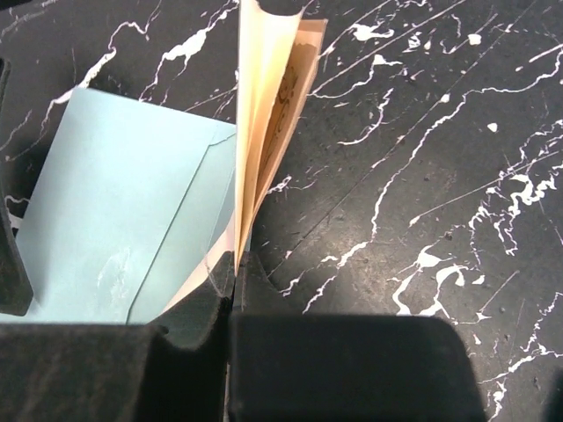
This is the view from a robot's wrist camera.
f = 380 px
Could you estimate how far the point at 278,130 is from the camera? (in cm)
11.3 cm.
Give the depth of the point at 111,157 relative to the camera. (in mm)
211 mm.
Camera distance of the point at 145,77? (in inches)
8.6 in.
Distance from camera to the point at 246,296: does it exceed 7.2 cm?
Yes.
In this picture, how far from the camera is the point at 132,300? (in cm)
19.4 cm.
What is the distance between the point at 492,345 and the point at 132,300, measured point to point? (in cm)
17.4 cm.
